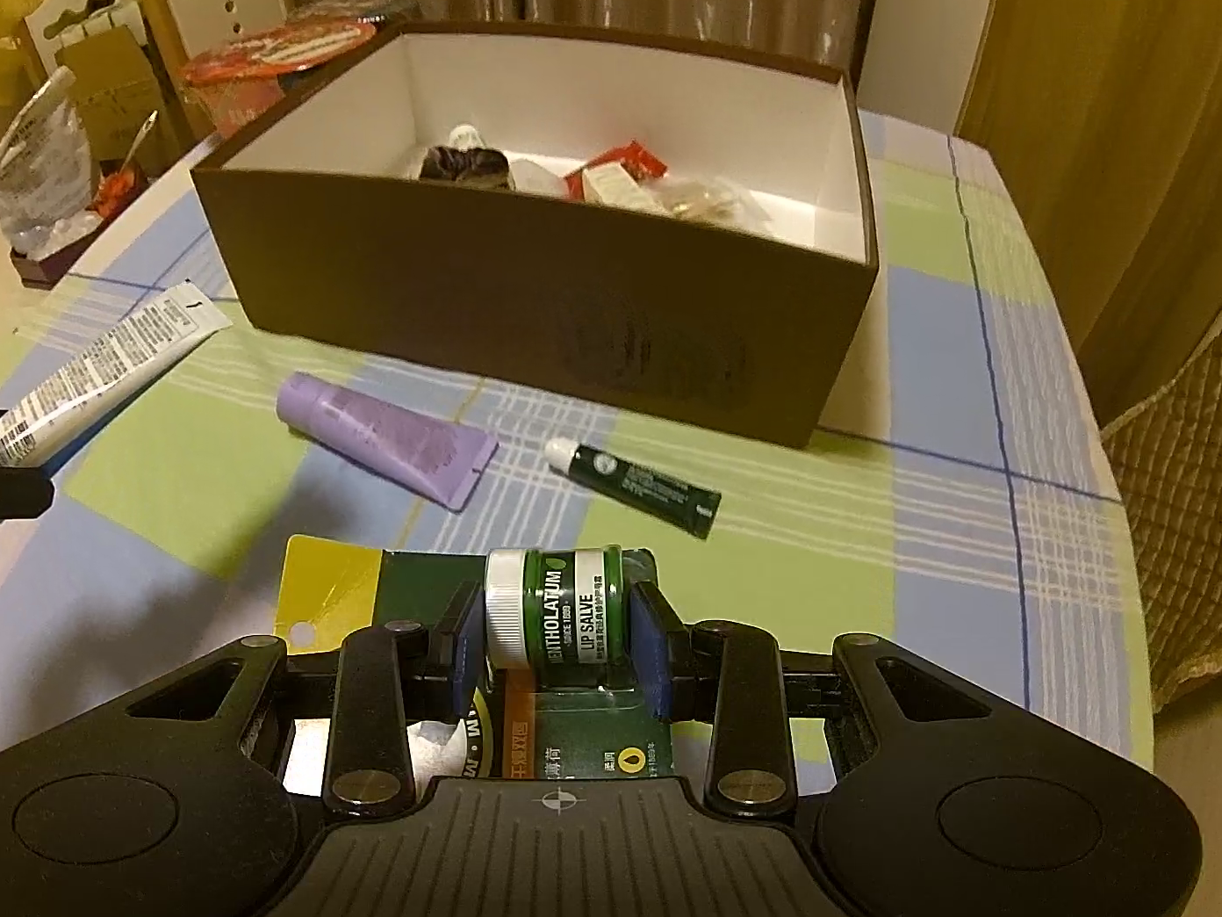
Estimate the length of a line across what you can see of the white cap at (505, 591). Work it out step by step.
True size ≈ 2.6 cm
Opposite edges: (505, 550), (507, 667)
Size in the image = √((507 - 505)² + (667 - 550)²) = 117 px
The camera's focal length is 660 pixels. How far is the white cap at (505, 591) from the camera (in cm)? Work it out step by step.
Distance from the camera = focal length × true size / size in the image = 660 × 2.6 / 117 = 14.7 cm
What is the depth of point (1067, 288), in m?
0.652
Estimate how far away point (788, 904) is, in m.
0.041
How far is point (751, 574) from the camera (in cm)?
27.5
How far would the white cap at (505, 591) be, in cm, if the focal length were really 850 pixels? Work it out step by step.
Distance from the camera = focal length × true size / size in the image = 850 × 2.6 / 117 = 18.9 cm
